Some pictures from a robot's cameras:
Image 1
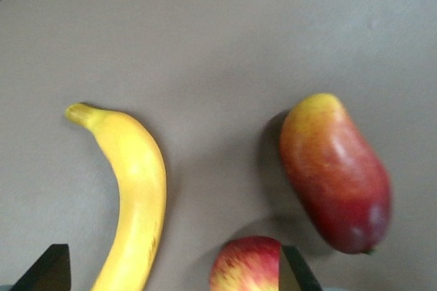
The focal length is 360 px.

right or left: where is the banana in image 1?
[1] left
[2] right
1
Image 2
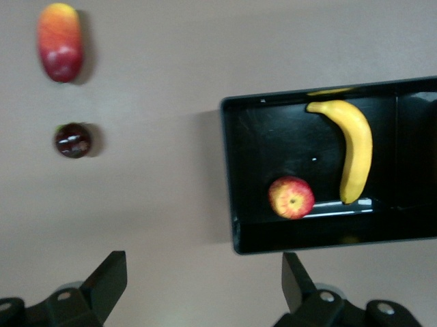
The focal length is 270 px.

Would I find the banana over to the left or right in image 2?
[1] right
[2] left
1
